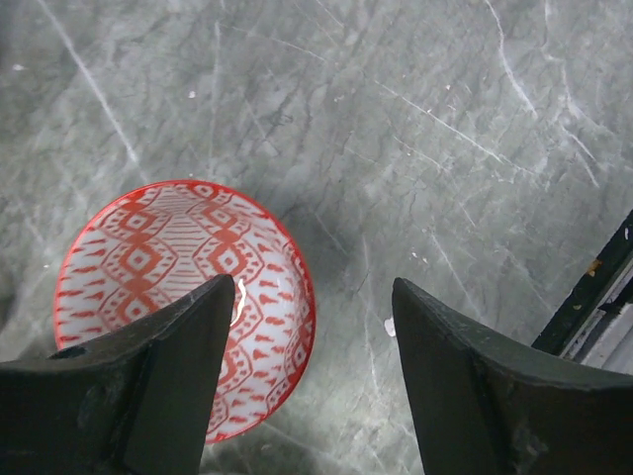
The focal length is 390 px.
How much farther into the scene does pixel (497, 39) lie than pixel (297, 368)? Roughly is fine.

approximately 0.05 m

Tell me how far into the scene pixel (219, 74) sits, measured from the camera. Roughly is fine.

approximately 0.23 m

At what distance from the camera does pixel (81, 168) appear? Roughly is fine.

approximately 0.23 m

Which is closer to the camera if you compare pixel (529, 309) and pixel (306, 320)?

pixel (306, 320)

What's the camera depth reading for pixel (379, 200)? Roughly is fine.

approximately 0.23 m

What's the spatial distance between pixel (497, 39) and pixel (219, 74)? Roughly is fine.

approximately 0.17 m

